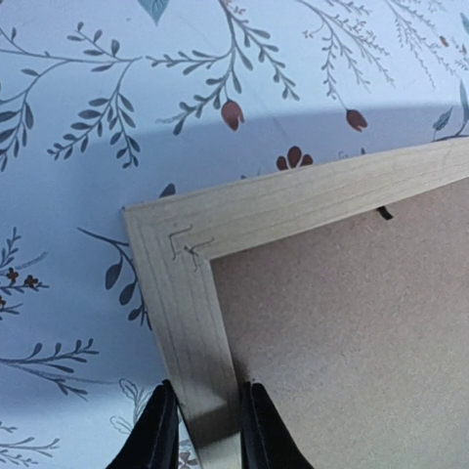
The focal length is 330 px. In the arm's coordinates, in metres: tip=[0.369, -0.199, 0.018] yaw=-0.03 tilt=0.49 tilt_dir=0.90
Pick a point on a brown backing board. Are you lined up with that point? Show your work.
Brown backing board: at (379, 327)
Where the gripper would land: (209, 398)
Error right in the picture ≈ 0.071 m
Error up in the picture ≈ 0.011 m
Picture right, in the arm's axes = (cos(yaw), sin(yaw)) = (cos(-0.03), sin(-0.03)) = (1.000, -0.030)
Picture up, in the arm's axes = (-sin(yaw), cos(yaw)) = (0.030, 1.000)
Move = error right × picture right + error up × picture up = 0.071 × (1.000, -0.030) + 0.011 × (0.030, 1.000) = (0.071, 0.009) m
New position = tip + move = (0.369, -0.199) + (0.071, 0.009) = (0.440, -0.190) m
Length of the move = √(0.071² + 0.009²) = 0.072 m
Lined up (within 0.02 m)? 0.072 ≥ 0.02, so no
